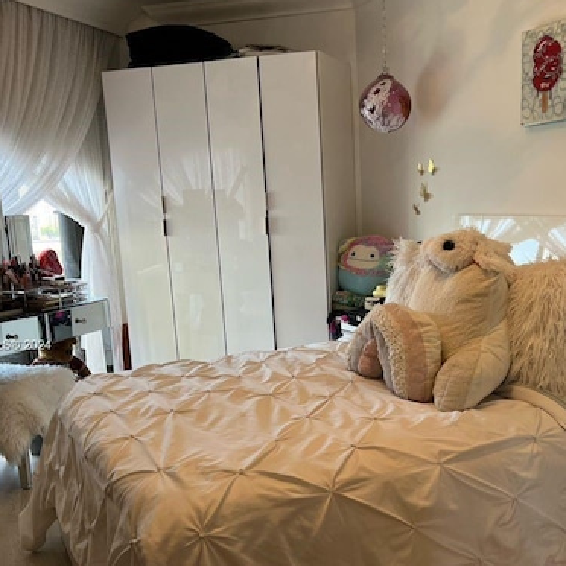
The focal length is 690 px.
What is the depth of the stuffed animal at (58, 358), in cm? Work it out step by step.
Endpoints: (36, 356), (91, 373)
Physical size: about 31.0 cm
Apparent size = sqrt((91 - 36)^2 + (373 - 356)^2) = 58 px
Distance from the camera = focal length * physical size / apparent size = 690 * 31.0 / 58 = 368.8 cm
